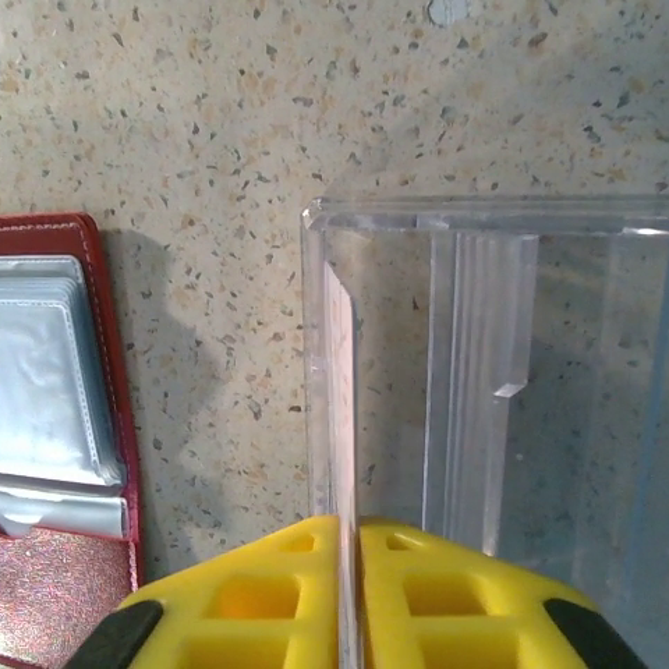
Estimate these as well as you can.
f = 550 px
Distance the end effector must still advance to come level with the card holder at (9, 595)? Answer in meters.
Around 0.06 m to go.
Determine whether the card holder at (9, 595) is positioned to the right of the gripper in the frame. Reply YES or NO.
NO
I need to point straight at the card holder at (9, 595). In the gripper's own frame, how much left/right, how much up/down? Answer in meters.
You'd move 0.12 m left and 0.09 m down.
